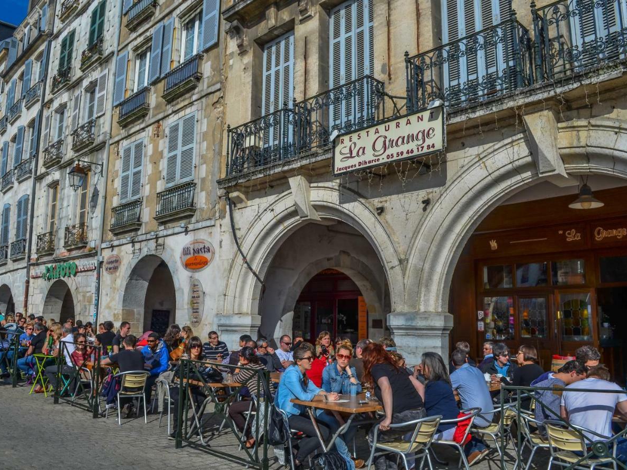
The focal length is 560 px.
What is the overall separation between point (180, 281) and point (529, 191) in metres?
7.26

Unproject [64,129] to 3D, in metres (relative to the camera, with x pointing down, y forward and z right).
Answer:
(-3.46, 18.32, -8.20)

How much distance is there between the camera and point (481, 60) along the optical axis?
7586 mm

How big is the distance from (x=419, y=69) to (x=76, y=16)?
49.5 ft

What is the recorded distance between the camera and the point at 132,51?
14990mm

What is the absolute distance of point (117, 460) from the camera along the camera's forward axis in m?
5.79

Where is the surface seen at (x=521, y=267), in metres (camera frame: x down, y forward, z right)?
(0.58, 10.08, 3.74)

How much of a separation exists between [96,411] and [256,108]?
243 inches

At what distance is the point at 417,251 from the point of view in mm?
7602

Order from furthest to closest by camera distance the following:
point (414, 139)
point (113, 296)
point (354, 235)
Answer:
point (113, 296) → point (354, 235) → point (414, 139)

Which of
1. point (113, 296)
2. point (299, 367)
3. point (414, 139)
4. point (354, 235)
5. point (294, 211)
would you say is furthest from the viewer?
point (113, 296)

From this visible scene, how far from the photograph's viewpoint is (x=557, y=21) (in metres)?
6.36

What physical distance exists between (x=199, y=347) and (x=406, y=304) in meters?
2.85

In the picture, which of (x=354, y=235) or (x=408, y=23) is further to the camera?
(x=354, y=235)

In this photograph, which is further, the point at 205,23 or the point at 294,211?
the point at 205,23

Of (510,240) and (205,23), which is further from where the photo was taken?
(205,23)

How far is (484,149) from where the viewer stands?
7132 mm

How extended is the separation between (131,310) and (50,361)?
3.04 meters

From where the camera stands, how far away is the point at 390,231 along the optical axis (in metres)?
8.06

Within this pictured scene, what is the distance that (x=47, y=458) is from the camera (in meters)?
5.80

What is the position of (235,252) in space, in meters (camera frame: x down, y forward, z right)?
(0.34, 10.64, -1.49)

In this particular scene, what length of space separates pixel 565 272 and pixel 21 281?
17.4m

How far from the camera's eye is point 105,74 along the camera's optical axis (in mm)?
16121
